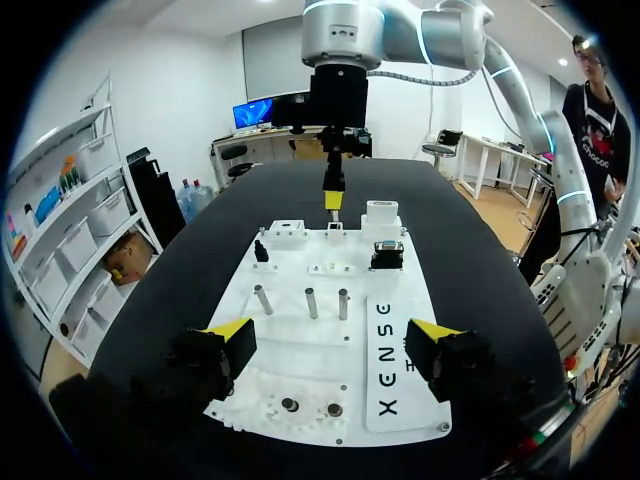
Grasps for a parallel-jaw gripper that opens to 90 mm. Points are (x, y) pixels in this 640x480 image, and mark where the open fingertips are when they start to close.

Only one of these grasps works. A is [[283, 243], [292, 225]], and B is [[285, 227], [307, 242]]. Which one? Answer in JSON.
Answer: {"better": "A", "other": "slips"}

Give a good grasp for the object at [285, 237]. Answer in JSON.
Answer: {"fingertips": [[265, 229], [316, 233]]}

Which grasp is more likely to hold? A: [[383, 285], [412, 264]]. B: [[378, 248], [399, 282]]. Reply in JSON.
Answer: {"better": "B", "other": "slips"}

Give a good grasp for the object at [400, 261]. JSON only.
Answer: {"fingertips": [[368, 247], [406, 282]]}

